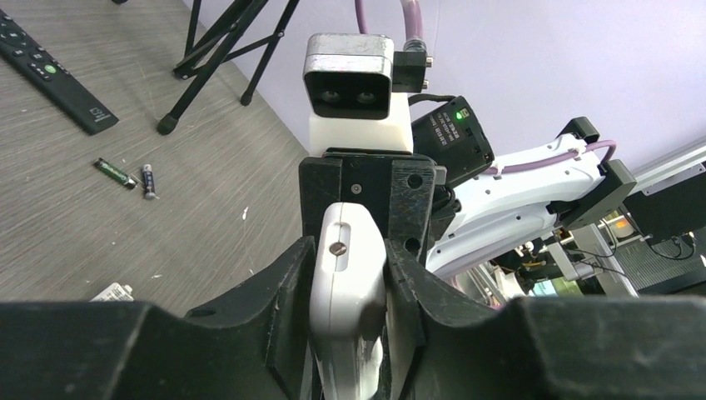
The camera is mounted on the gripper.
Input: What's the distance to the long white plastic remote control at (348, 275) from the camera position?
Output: Along the camera's viewing axis, the long white plastic remote control at (348, 275) is 10.4 cm out.
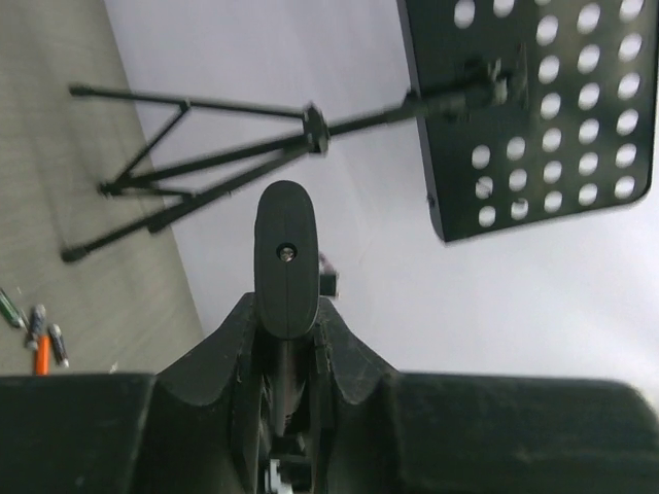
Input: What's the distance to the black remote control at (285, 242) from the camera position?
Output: Along the camera's viewing axis, the black remote control at (285, 242) is 10.1 cm out.
